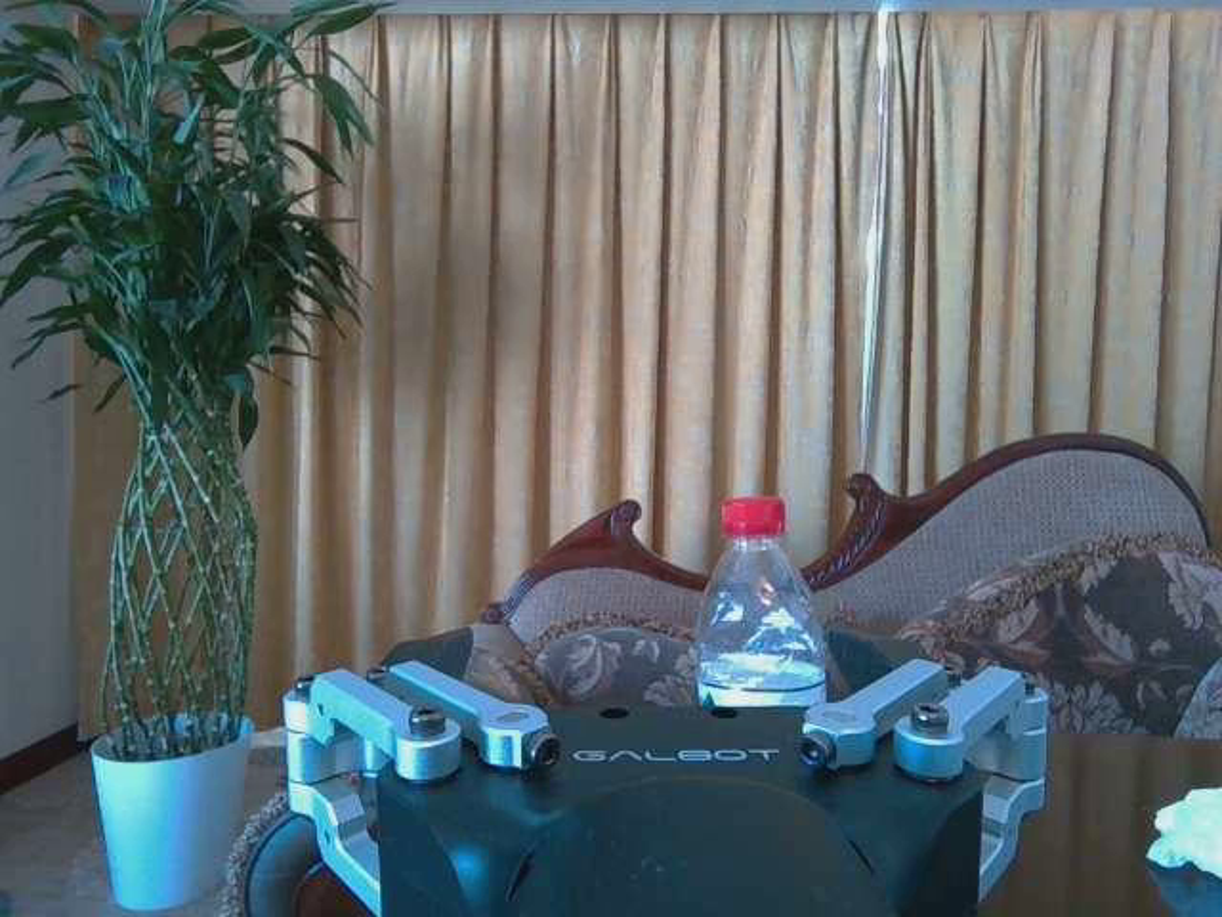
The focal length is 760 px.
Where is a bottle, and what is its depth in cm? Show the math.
Position in the image: (758, 608)
Endpoints: (703, 604), (810, 604)
Span in pixels = 810 − 703 = 107 px
True span ≈ 5.4 cm
Depth = focal length × true span ÷ span in pixels = 760 × 5.4 ÷ 107 = 38.4 cm
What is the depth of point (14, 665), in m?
2.206
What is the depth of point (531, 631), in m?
1.710
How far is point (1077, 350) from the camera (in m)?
2.308
